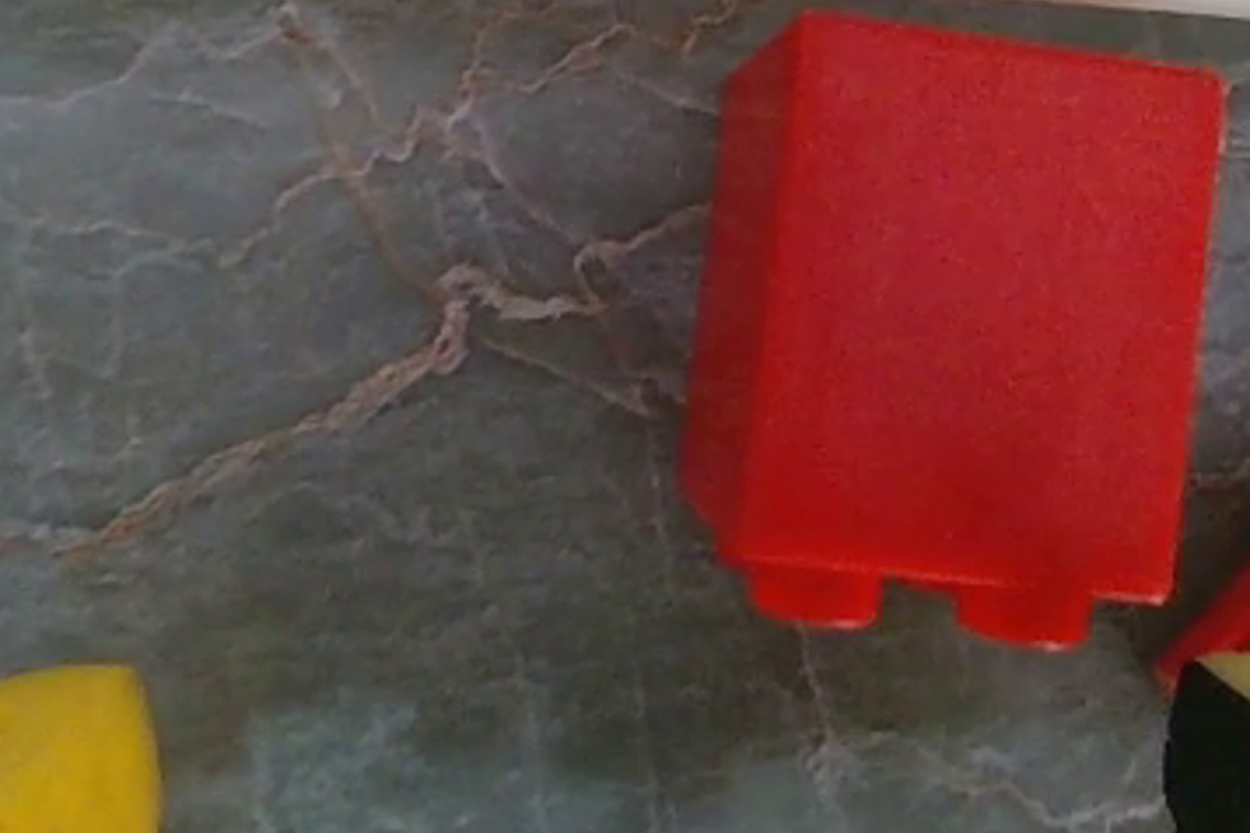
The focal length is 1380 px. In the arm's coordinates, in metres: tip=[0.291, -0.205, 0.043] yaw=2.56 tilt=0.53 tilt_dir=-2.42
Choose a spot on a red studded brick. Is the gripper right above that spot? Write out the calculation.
Red studded brick: at (954, 320)
Where the gripper would land: (596, 628)
Offset right in the picture: about 0.022 m
Offset up in the picture: about 0.028 m
Picture right, in the arm's axes = (cos(yaw), sin(yaw)) = (cos(2.56), sin(2.56)) = (-0.836, 0.549)
Picture up, in the arm's axes = (-sin(yaw), cos(yaw)) = (-0.549, -0.836)
Move = offset right * picture right + offset up * picture up = 0.022 * (-0.836, 0.549) + 0.028 * (-0.549, -0.836) = (-0.034, -0.011) m
Target = tip + move = (0.291, -0.205) + (-0.034, -0.011) = (0.257, -0.216) m
Distance to move = sqrt((-0.034)^2 + (-0.011)^2) = 0.036 m
Lined up (within 0.02 m)? 0.036 >= 0.02, so no
